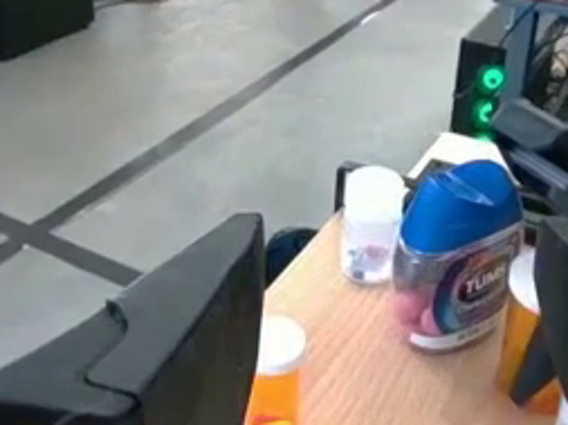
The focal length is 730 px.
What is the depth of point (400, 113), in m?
2.842
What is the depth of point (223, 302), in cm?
8.0
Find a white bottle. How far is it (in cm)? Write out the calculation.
Pixel: (376, 190)
Edge pixels: (370, 284), (375, 167)
Apparent size = √((375 - 370)² + (284 - 167)²) = 117 px
Actual size ≈ 6.8 cm
Depth = focal length × actual size / apparent size = 730 × 6.8 / 117 = 42.4 cm
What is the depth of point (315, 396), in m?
0.345
